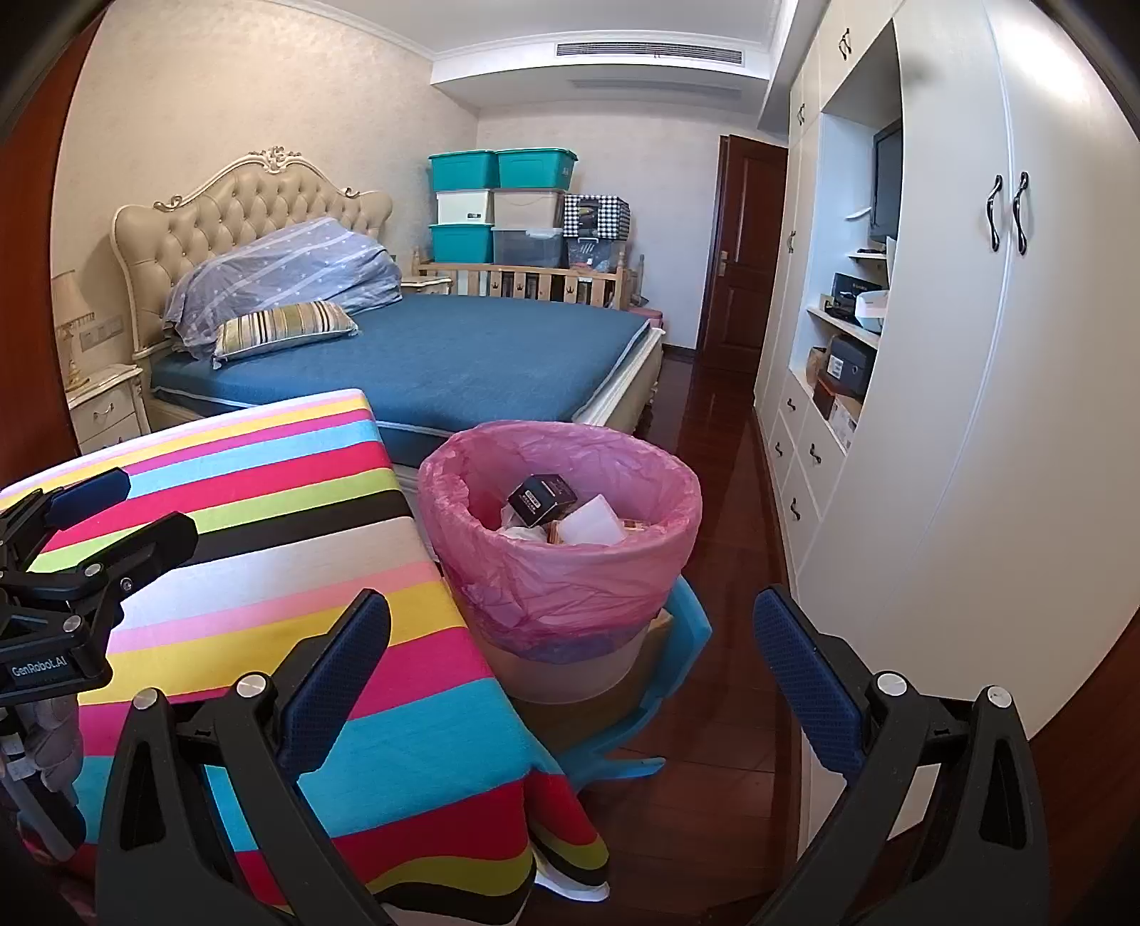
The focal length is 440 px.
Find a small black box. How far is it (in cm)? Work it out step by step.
Location: (543, 496)
Edge pixels: (527, 478), (555, 517)
Size in pixels = √((555 - 527)² + (517 - 478)²) = 48 px
True size ≈ 4.8 cm
Distance from the camera = focal length · true size / size in pixels = 440 · 4.8 / 48 = 44.0 cm
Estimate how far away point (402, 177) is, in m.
2.743
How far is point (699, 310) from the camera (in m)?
3.779
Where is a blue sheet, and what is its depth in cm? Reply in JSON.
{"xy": [437, 365], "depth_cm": 113.1}
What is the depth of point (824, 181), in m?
1.402
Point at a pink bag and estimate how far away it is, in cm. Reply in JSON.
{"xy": [543, 602], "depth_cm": 30.4}
